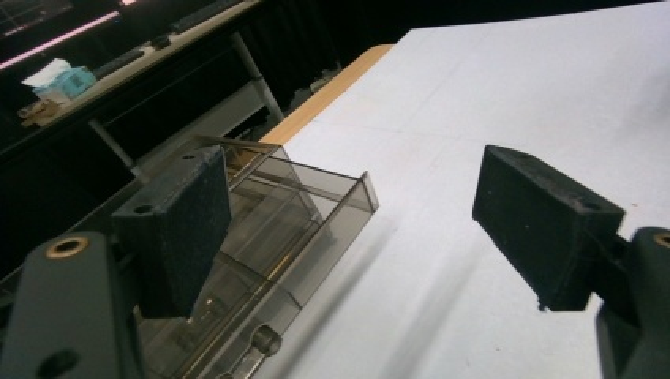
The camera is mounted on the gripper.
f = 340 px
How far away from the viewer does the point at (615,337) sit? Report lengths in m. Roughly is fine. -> 0.07m
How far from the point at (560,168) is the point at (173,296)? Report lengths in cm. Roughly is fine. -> 29cm
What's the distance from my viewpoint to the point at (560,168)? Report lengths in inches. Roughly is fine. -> 11in
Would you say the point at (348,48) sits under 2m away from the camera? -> yes
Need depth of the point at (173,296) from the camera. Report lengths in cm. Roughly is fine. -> 7cm
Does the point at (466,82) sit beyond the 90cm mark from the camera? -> no
